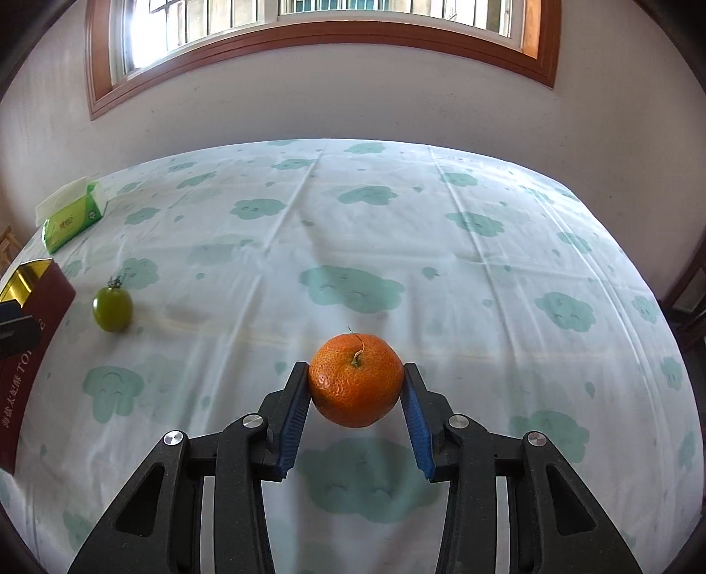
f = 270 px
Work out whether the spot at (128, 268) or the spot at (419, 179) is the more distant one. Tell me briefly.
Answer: The spot at (419, 179), I'd say.
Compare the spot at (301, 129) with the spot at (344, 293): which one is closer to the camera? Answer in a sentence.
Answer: That would be the spot at (344, 293).
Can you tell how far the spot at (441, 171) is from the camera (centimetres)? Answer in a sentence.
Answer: It's roughly 35.1 cm from the lens.
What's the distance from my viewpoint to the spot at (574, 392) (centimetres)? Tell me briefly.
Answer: Close to 13.2 cm.
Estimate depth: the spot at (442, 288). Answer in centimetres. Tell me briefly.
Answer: Close to 19.1 cm.
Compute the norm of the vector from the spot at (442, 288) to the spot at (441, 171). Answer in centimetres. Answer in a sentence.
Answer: It comes to 24.8 cm.
